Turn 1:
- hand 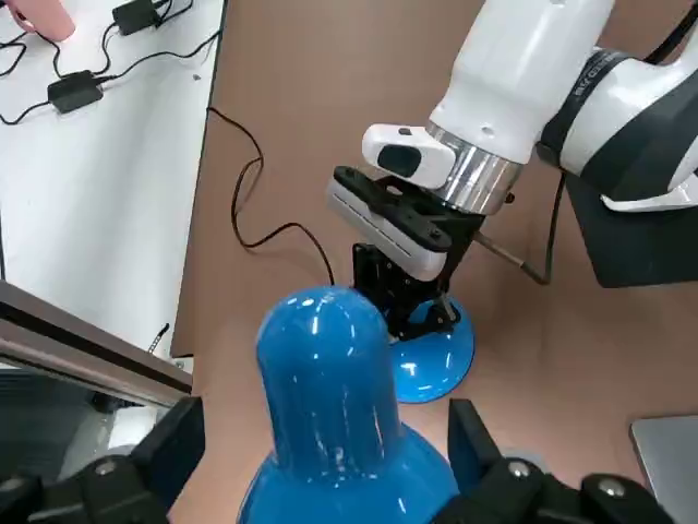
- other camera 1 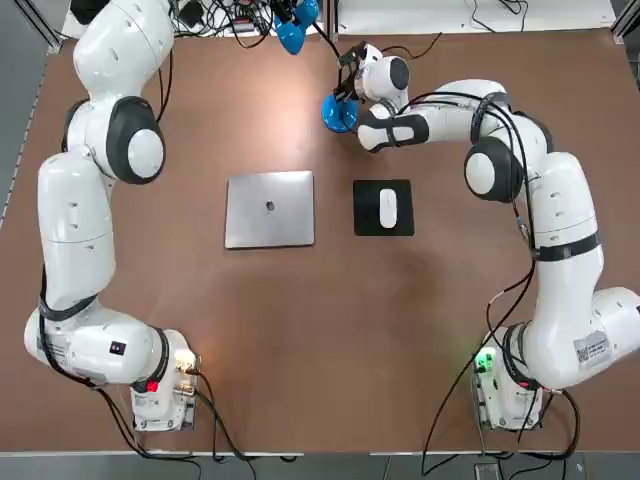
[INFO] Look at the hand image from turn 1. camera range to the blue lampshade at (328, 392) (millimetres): 147
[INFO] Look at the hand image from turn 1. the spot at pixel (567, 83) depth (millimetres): 291
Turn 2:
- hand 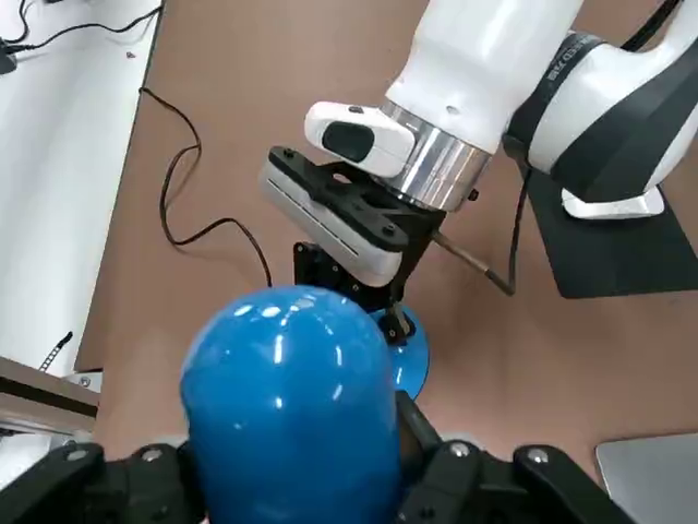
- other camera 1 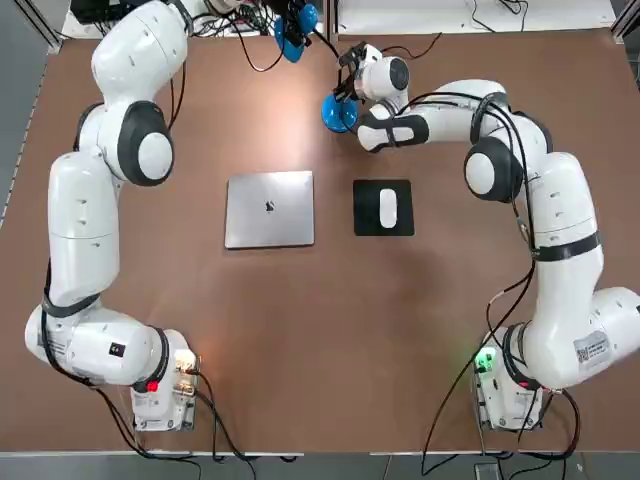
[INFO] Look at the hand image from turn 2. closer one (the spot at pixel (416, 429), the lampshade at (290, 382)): lampshade at (290, 382)
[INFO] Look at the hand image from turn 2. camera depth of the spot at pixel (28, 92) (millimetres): 667
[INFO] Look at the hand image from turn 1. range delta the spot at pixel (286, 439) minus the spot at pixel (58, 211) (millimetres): -521
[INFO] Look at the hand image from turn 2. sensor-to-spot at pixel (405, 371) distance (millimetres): 417
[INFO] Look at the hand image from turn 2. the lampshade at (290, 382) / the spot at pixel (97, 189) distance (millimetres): 578
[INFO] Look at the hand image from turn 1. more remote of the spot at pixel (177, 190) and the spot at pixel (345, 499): spot at pixel (177, 190)
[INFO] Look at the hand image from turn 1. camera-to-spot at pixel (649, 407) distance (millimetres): 418
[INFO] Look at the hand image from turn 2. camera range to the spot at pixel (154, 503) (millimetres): 83
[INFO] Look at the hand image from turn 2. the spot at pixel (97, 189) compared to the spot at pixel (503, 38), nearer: spot at pixel (503, 38)
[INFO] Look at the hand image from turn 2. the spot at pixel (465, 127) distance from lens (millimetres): 257
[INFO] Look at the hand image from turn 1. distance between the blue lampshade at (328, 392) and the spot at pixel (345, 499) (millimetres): 44
